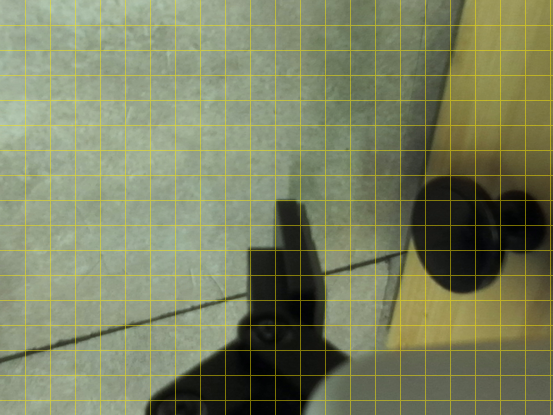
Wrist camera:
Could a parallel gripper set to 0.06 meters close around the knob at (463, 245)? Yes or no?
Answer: yes
